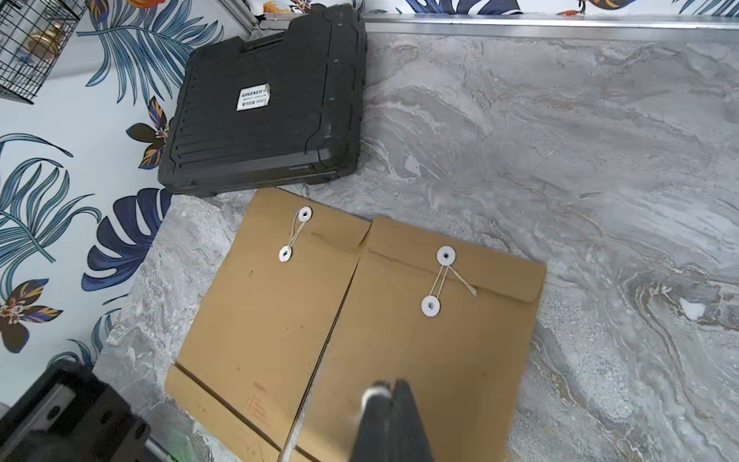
(1) Depth of the point at (669,15) from the viewer, in millimetres? Answer in JSON.
Solution: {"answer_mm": 446}
(2) What depth does the camera see the point at (167,206) at, in millimetres? Answer in JSON.
Solution: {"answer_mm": 797}
(3) How long would a straight line from the point at (131,325) to the point at (167,206) be, in millimetres? Answer in JSON.
Solution: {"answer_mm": 231}
